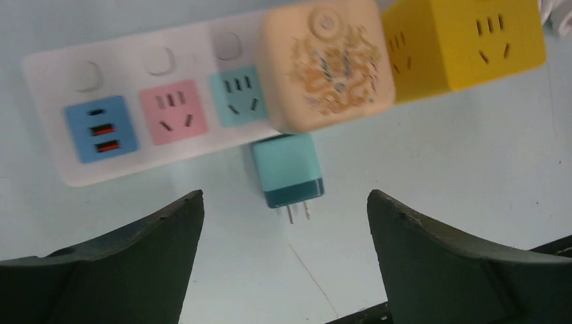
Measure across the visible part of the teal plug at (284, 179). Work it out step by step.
Physical span ≈ 4.2 cm
Edges: (261, 185), (321, 170)
Apparent span = √((321 - 261)² + (185 - 170)²) = 62 px
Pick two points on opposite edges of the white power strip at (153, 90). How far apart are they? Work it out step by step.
Physical span ≈ 7.7 cm
Edges: (142, 34), (167, 162)
Apparent span = √((167 - 142)² + (162 - 34)²) = 130 px
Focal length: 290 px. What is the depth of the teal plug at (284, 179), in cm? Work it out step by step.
Depth = focal length × physical span / apparent span = 290 × 4.2 / 62 = 19.6 cm
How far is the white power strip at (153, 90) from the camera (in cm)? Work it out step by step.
Depth = focal length × physical span / apparent span = 290 × 7.7 / 130 = 17.2 cm
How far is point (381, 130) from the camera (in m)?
0.232
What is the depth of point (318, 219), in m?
0.228
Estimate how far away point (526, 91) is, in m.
0.253
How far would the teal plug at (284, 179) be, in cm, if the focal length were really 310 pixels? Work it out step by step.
Depth = focal length × physical span / apparent span = 310 × 4.2 / 62 = 21.0 cm
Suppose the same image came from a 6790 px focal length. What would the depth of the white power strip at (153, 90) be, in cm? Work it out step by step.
Depth = focal length × physical span / apparent span = 6790 × 7.7 / 130 = 402.2 cm
